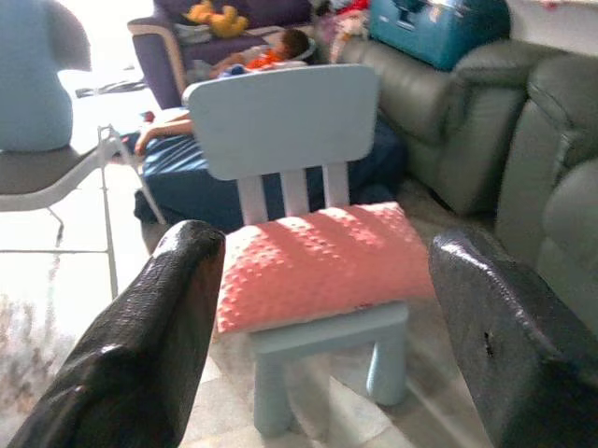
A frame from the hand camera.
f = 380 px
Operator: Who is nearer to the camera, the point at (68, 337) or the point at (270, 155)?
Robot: the point at (270, 155)
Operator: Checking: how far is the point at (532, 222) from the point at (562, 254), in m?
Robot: 0.121 metres
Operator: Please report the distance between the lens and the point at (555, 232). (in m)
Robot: 0.833 metres
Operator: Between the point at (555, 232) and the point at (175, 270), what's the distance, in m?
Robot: 0.955 metres
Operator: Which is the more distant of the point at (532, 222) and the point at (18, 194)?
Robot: the point at (532, 222)
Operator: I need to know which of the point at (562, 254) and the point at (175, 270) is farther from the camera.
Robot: the point at (562, 254)
